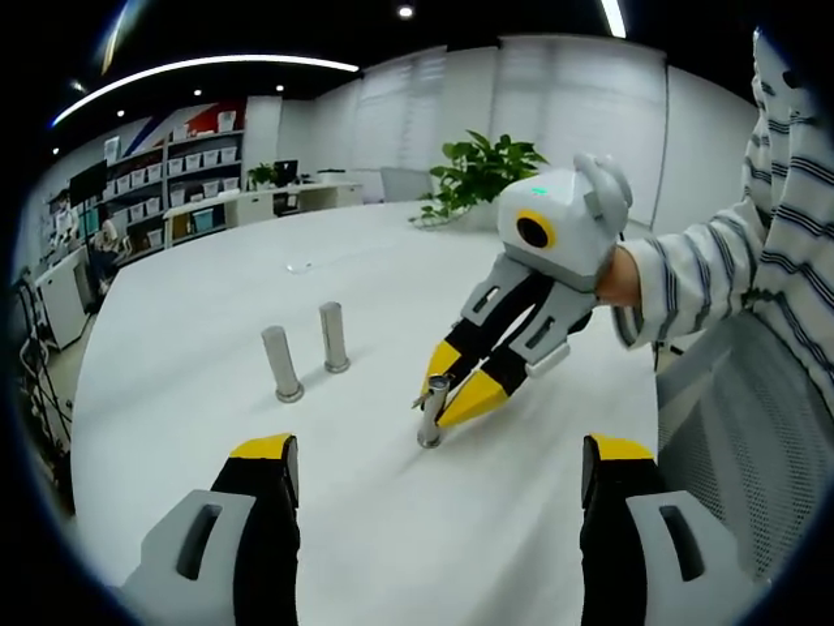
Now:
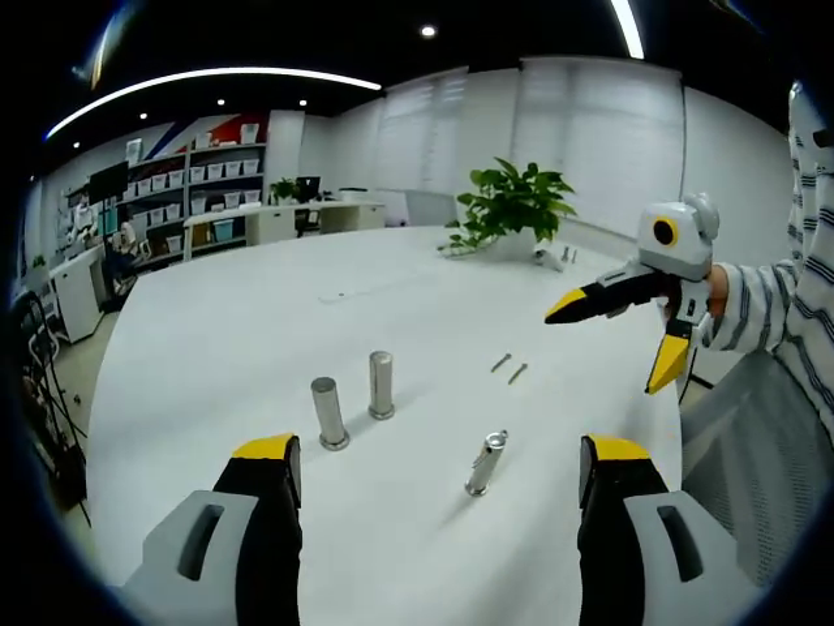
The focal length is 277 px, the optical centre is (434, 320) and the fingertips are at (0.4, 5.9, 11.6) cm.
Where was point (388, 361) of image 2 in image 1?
[337, 311]
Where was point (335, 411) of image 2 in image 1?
[286, 361]
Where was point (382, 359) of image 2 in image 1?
[330, 308]
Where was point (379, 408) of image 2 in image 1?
[334, 362]
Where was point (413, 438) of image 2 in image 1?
[366, 390]
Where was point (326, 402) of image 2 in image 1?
[276, 351]
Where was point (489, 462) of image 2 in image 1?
[434, 406]
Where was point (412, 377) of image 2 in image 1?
[370, 334]
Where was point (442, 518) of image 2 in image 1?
[392, 467]
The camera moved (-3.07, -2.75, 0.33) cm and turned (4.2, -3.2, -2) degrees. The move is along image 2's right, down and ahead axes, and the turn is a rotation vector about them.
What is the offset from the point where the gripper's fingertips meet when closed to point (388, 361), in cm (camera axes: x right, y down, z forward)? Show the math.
Same point in image 1: (337, 311)
Lens distortion: too large to triangulate
Depth ≈ 22.5 cm
Right of the camera = (x − centre x) × depth ÷ focal length = (388 − 434) × 22.5 ÷ 277 = -3.7 cm
Down from the camera = (y − centre y) × depth ÷ focal length = (361 − 320) × 22.5 ÷ 277 = 3.3 cm
From the fingertips = (right, down, depth) − fingertips = (-3.7, 3.3, 22.5) − (0.4, 5.9, 11.6) = (-4.1, -2.6, 10.9) cm
Would closing now pinch that exact spot? no
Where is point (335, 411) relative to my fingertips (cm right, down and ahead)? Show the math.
Same point in image 1: (286, 361)
Lens distortion: too large to triangulate
Depth ≈ 19.5 cm
Right of the camera ≈ -7.6 cm
Down from the camera ≈ 7.0 cm
From the fingertips = (right, down, depth) − fingertips = (-7.6, 7.0, 19.5) − (0.4, 5.9, 11.6) = (-8.0, 1.1, 7.9) cm
Would closing now pinch that exact spot? no
